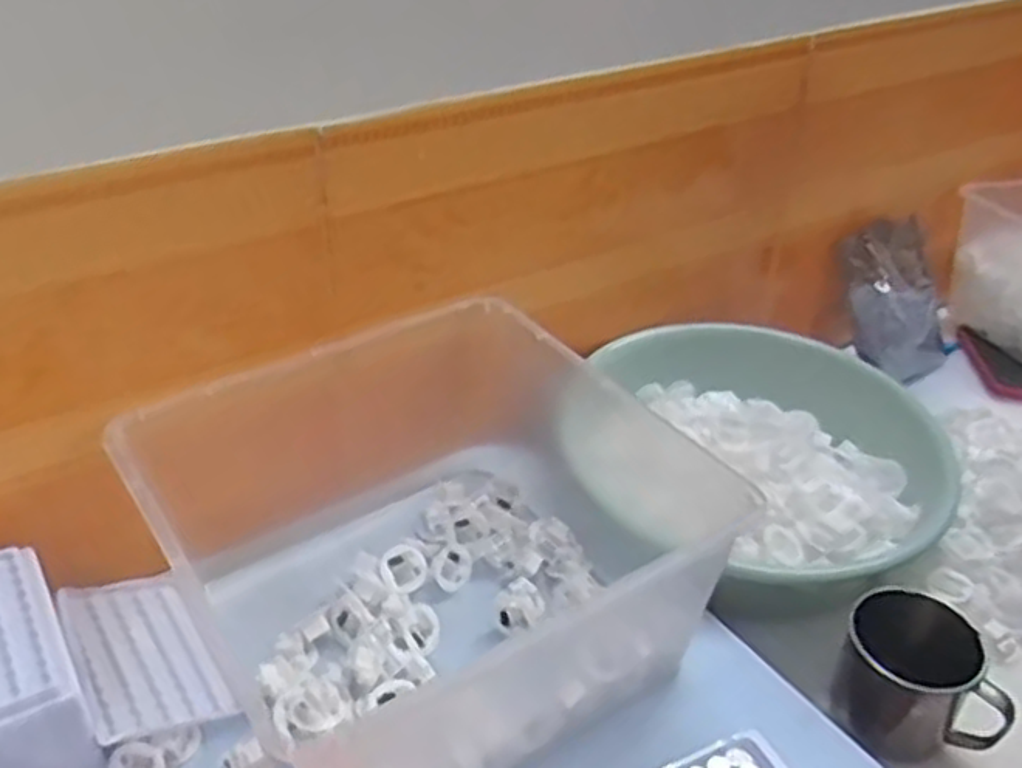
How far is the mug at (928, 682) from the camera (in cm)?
64.0
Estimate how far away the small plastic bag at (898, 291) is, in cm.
99.5
